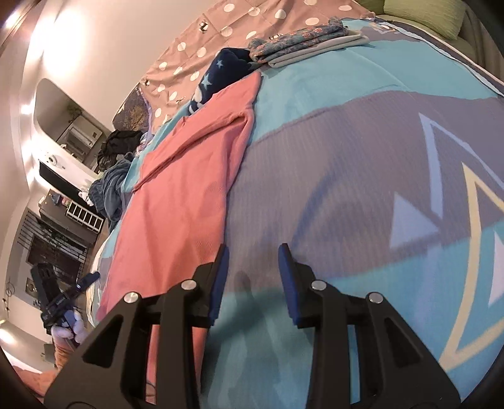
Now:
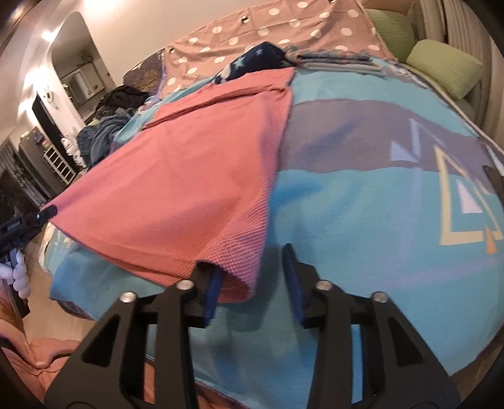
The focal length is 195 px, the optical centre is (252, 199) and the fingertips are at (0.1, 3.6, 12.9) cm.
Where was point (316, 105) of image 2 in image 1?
[285, 135]
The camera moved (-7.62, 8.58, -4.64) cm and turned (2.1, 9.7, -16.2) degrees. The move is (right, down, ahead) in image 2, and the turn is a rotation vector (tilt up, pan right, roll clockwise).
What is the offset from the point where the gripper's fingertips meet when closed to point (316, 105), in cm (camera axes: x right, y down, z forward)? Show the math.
Same point in image 1: (285, 135)
Lens distortion: too large to triangulate
Depth ≈ 24.7 cm
Right of the camera ≈ 9.2 cm
Down from the camera ≈ -13.7 cm
From the fingertips = (right, down, depth) - fingertips = (9.2, -13.7, 24.7) - (0.1, 3.6, 12.9) = (9.1, -17.3, 11.8) cm
Between the fingers? no
